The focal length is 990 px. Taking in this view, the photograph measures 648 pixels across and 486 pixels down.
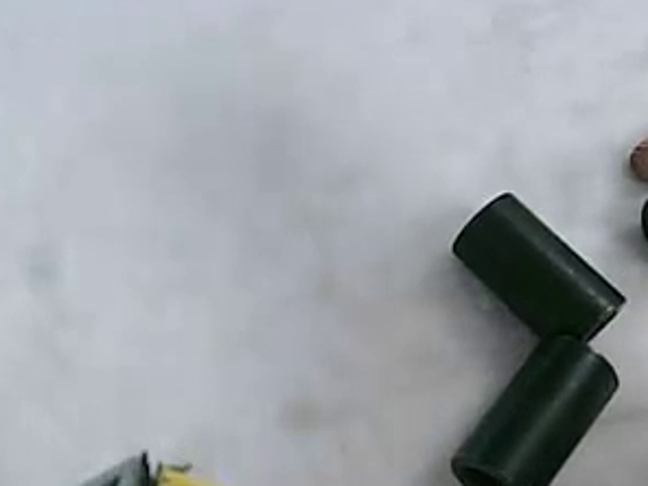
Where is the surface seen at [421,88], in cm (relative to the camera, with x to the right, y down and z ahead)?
(2.3, -3.7, 24.6)

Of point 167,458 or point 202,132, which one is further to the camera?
point 202,132

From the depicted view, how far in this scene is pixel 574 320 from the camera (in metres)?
0.205

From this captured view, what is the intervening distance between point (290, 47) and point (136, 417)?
0.103m

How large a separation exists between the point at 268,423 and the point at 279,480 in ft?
0.040

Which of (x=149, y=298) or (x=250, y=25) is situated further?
(x=250, y=25)

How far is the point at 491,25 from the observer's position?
0.842 ft

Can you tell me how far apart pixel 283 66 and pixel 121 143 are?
0.045m

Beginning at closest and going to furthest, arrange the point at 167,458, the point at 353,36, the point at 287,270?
the point at 167,458
the point at 287,270
the point at 353,36

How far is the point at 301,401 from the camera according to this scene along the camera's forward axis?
20.5 centimetres

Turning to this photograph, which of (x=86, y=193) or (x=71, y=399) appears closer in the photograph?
(x=71, y=399)

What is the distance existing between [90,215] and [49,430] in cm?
5.2

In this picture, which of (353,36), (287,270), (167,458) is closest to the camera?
(167,458)

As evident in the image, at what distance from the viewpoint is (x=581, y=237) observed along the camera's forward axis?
0.228m

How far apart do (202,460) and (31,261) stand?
6.1cm

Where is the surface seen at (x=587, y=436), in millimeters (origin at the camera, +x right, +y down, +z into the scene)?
(54, 40, 206)

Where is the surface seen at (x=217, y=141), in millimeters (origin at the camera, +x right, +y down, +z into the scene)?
(-25, -24, 236)

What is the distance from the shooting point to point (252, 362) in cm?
20.8

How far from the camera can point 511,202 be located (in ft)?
0.710

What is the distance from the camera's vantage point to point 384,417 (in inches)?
8.05

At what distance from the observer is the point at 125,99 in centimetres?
24.0

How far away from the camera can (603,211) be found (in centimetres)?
23.2

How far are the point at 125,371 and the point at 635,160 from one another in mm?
124
